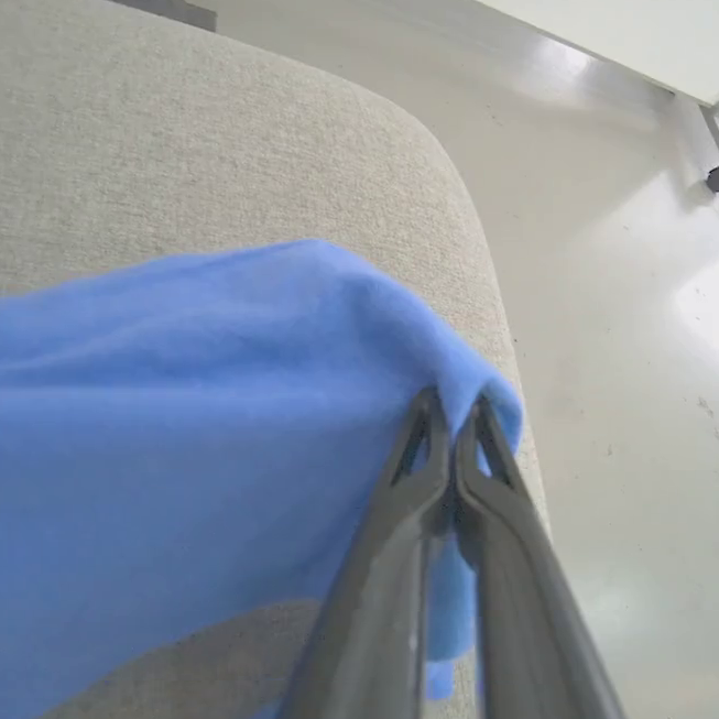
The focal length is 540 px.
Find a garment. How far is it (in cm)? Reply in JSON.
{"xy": [124, 471], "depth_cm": 11.8}
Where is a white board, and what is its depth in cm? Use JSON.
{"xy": [687, 20], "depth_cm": 94.3}
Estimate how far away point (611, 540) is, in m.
0.674
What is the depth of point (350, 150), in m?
0.264
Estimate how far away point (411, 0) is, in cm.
93.3
